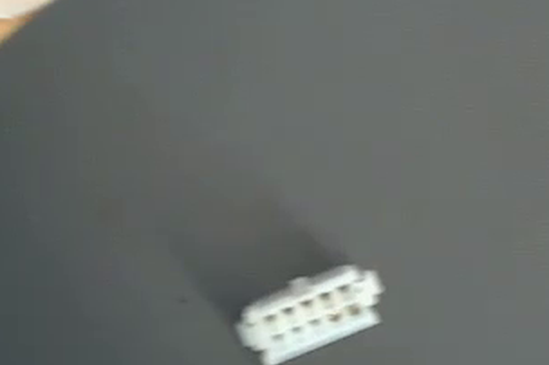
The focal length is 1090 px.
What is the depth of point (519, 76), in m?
0.239
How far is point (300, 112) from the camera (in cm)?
23.8
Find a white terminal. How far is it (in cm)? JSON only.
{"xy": [324, 308], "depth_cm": 23.6}
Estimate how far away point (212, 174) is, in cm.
24.0
